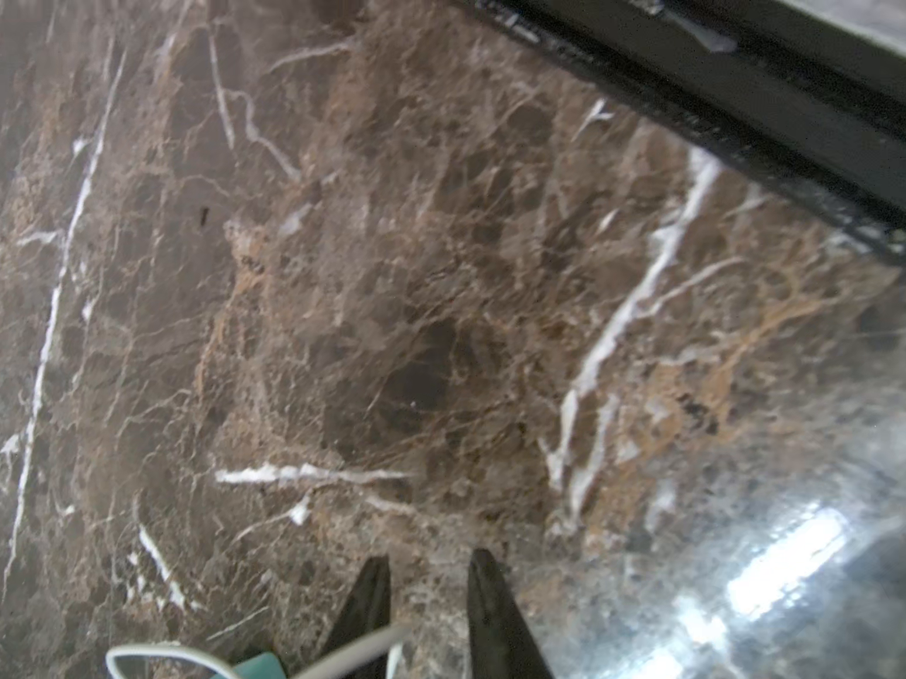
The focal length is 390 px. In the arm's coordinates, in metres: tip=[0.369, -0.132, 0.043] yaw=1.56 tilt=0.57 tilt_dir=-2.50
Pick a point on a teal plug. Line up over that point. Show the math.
Teal plug: pixel (260, 669)
Spot straight below the gripper: (466, 520)
Offset right in the picture ≈ -0.077 m
Offset up in the picture ≈ -0.063 m
Picture right, in the arm's axes = (cos(yaw), sin(yaw)) = (cos(1.56), sin(1.56)) = (0.011, 1.000)
Picture up, in the arm's axes = (-sin(yaw), cos(yaw)) = (-1.000, 0.011)
Move = offset right × picture right + offset up × picture up = -0.077 × (0.011, 1.000) + (-0.063) × (-1.000, 0.011) = (0.062, -0.078) m
New position = tip + move = (0.369, -0.132) + (0.062, -0.078) = (0.431, -0.210) m
Distance to move = √(0.062² + (-0.078)²) = 0.100 m
Lined up before the move (within 0.02 m)? 0.100 ≥ 0.02, so no
